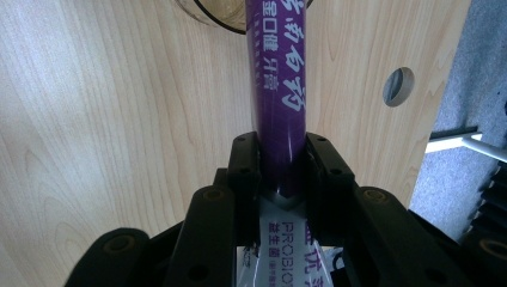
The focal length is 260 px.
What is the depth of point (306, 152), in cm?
9.2
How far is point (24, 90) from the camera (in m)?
0.19
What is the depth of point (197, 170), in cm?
27.1
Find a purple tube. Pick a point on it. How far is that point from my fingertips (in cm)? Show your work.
Where the fingertips would meet: at (273, 158), depth ≈ 11.2 cm
Purple tube: at (275, 17), depth ≈ 7.9 cm
Ahead = object depth - fingertip depth = 7.9 - 11.2 = -3.3 cm
Right of the fingertips ≈ -0.2 cm
Down from the fingertips ≈ -4.5 cm
Straight-line distance = √(ahead² + right² + down²) = √((-3.3)² + (-0.2)² + (-4.5)²) = 5.6 cm
